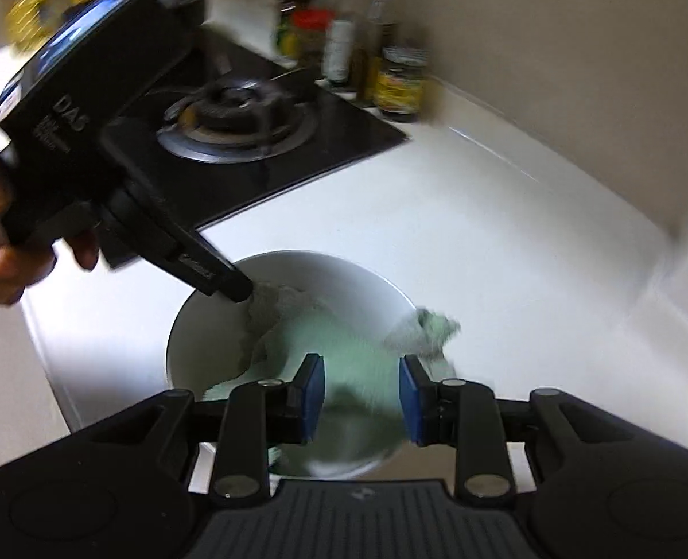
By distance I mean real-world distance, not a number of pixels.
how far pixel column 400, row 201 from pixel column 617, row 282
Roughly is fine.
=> Approx. 279 millimetres.
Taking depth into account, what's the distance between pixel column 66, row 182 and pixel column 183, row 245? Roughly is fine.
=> Approx. 64 millimetres.
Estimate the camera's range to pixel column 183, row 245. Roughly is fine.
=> Approx. 193 millimetres.
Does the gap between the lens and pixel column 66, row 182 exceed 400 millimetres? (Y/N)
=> N.
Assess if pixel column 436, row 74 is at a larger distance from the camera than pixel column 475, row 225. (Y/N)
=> Y.
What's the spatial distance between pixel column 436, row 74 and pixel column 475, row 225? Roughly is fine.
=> Approx. 284 millimetres.
